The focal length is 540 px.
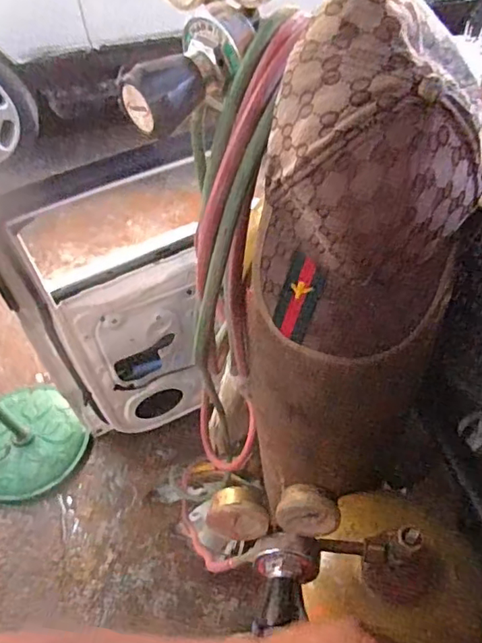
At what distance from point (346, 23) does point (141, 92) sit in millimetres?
160

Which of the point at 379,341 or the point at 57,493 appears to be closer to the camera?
the point at 379,341

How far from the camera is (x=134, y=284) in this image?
1.17m

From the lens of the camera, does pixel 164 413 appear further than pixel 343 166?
Yes

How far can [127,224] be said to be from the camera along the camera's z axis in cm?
231.1

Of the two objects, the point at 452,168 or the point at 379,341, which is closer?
the point at 452,168

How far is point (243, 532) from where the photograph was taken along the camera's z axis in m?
0.58

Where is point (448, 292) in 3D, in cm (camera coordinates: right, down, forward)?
(18.7, -2.4, 48.1)

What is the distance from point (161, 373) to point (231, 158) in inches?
45.16

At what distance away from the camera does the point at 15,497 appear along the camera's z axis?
5.358 feet

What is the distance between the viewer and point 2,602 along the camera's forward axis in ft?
4.80

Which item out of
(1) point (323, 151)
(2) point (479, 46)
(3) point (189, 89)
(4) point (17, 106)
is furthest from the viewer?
(4) point (17, 106)

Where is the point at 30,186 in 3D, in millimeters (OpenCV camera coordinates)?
(-1026, -644, 2731)

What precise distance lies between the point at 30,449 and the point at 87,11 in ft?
5.87

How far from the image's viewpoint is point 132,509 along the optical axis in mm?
1580

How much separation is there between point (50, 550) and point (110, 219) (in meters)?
1.33

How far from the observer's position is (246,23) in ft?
1.44

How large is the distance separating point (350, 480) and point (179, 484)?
70.3 centimetres

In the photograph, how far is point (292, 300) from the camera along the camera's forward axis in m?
0.45

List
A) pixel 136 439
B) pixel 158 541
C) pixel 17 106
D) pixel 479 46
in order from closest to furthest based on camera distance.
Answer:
1. pixel 479 46
2. pixel 158 541
3. pixel 136 439
4. pixel 17 106

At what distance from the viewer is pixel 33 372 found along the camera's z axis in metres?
2.04

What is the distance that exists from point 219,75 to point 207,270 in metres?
0.15

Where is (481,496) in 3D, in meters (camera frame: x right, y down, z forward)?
(0.325, 0.238, 0.696)
